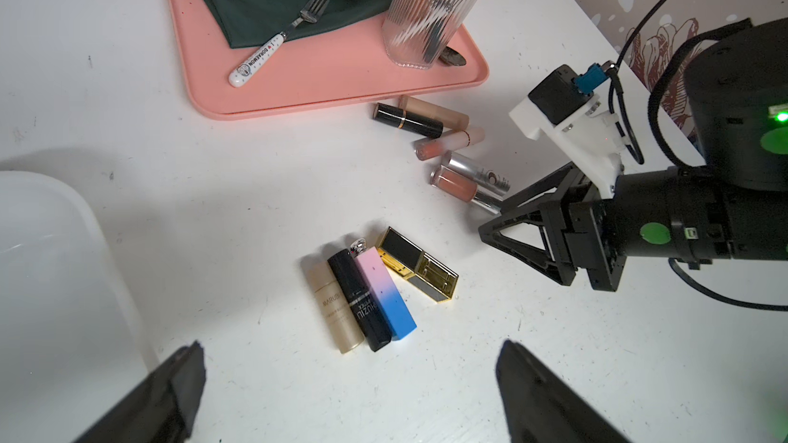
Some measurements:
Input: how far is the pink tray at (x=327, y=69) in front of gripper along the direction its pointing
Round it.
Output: Close to 0.32m.
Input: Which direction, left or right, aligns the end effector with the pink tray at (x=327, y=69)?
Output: Hmm, left.
